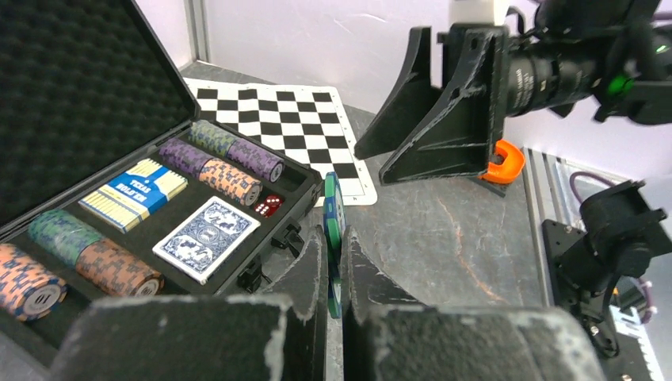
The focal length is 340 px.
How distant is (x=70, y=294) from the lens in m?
0.319

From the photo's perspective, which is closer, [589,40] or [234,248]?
[589,40]

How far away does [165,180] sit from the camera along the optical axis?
40.1 cm

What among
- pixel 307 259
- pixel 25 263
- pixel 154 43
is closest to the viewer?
pixel 307 259

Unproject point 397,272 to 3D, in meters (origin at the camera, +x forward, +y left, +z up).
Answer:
(0.443, -0.072, -0.105)

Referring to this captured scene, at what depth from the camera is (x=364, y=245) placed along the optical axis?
0.464 metres

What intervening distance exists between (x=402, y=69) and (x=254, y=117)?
0.379m

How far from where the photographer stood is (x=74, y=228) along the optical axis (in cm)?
33.0

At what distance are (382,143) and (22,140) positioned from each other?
372mm

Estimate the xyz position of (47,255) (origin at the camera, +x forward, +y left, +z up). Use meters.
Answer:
(0.324, 0.281, -0.062)

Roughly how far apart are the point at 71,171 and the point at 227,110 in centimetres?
28.1

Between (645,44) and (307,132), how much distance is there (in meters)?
0.464

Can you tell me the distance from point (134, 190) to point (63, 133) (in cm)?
10.2

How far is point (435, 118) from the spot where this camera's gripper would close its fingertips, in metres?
0.133

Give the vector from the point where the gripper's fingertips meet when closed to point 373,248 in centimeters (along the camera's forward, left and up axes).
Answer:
(31.5, -4.5, -5.8)

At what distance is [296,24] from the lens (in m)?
0.659

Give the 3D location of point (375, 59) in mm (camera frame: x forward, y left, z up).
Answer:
(662, -65, 254)

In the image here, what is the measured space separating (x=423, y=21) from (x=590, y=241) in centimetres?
43.0

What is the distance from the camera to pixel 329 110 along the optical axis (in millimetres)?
676

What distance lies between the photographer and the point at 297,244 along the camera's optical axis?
0.403 m

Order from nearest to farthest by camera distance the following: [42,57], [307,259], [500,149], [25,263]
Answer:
[307,259]
[25,263]
[42,57]
[500,149]

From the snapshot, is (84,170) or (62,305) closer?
(62,305)

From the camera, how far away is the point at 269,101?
0.663 m

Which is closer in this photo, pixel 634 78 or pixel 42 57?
pixel 634 78

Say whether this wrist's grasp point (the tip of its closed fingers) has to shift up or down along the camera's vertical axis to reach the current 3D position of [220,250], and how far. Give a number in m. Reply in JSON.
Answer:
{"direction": "down", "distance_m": 0.042}

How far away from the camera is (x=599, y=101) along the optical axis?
0.904 ft

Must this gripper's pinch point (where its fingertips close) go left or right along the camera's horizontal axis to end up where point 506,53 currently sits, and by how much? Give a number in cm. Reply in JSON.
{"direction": "right", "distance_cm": 10.9}
